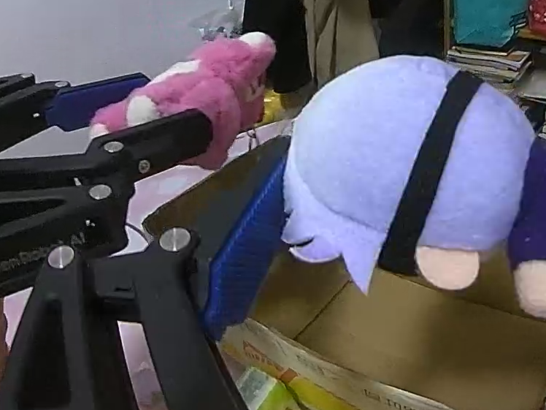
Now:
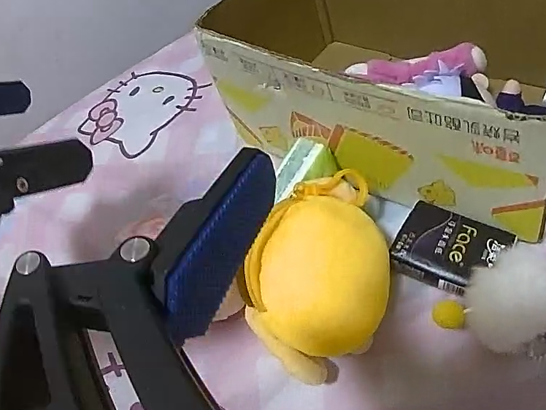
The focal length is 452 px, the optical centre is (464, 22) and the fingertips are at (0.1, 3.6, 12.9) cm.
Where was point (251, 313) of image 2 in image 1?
out of view
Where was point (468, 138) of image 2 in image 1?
out of view
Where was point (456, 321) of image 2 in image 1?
out of view
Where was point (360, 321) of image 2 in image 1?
out of view
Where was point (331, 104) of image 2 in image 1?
[283, 355]
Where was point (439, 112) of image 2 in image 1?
[398, 401]
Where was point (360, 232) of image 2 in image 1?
out of view
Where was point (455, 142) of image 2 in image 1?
out of view
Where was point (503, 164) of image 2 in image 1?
out of view
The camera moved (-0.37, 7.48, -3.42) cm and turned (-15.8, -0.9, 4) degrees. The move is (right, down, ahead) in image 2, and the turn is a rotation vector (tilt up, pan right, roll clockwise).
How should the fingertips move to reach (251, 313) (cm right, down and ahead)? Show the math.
Same point in image 1: out of view, so can't triangulate
Depth by eye ≈ 17.0 cm
Right of the camera ≈ -10.5 cm
Down from the camera ≈ 14.3 cm
Offset = (right, down, depth) − fingertips = (-10.5, 14.3, 17.0) − (0.1, 3.6, 12.9) = (-10.6, 10.7, 4.1) cm
Between the fingers? no
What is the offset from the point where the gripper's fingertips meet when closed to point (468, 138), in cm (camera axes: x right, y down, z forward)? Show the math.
Same point in image 1: out of view, so can't triangulate
Depth by eye ≈ 21.3 cm
Right of the camera = (x − centre x) × depth ÷ focal length = (468 − 464) × 21.3 ÷ 452 = 0.2 cm
Down from the camera = (y − centre y) × depth ÷ focal length = (138 − 22) × 21.3 ÷ 452 = 5.5 cm
Offset = (right, down, depth) − fingertips = (0.2, 5.5, 21.3) − (0.1, 3.6, 12.9) = (0.1, 1.9, 8.4) cm
Between the fingers? no
